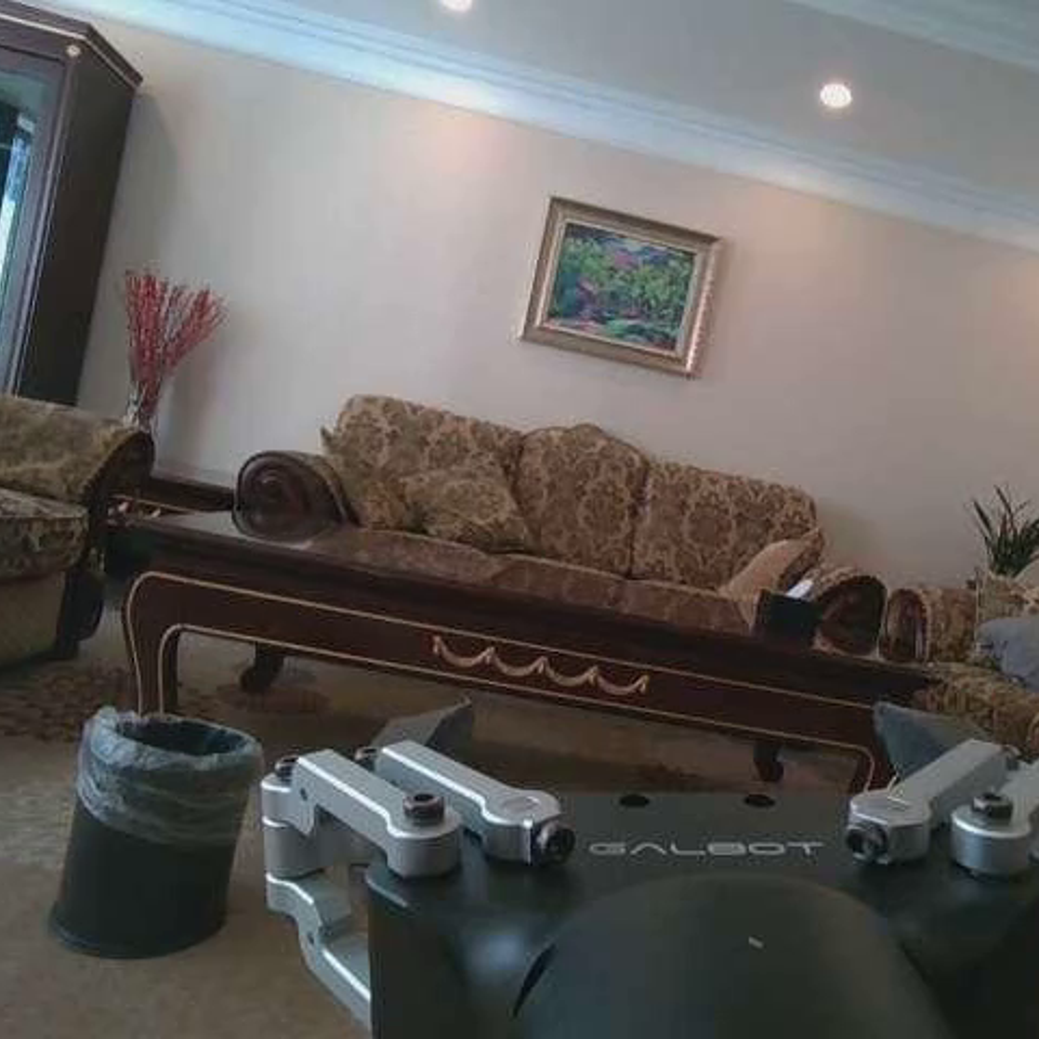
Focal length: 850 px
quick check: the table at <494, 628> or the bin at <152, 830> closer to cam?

The bin is closest.

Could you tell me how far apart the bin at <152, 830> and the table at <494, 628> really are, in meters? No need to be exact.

Straight line: 0.7 meters.

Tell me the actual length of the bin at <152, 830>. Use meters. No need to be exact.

My estimate is 0.3 meters.

